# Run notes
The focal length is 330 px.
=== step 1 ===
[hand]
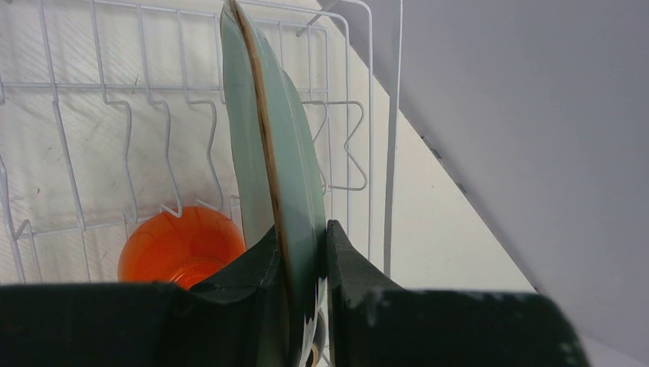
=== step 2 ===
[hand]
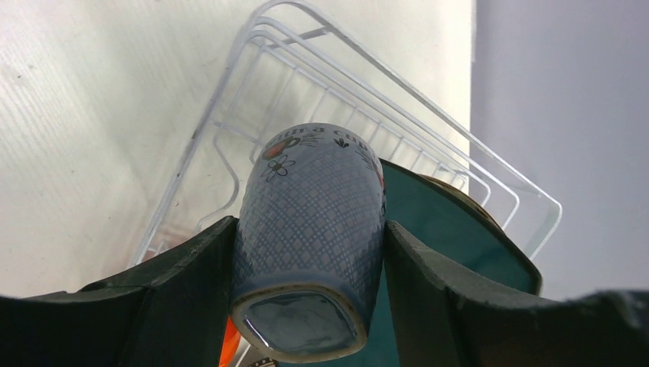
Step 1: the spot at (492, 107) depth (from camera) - 33 cm
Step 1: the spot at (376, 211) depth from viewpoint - 44 cm
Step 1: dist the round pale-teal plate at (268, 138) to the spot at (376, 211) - 34 cm
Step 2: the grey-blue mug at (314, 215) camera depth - 11 cm
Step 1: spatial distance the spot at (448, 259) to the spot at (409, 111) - 25 cm
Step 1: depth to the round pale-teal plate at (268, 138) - 11 cm
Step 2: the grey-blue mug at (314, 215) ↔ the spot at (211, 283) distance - 4 cm
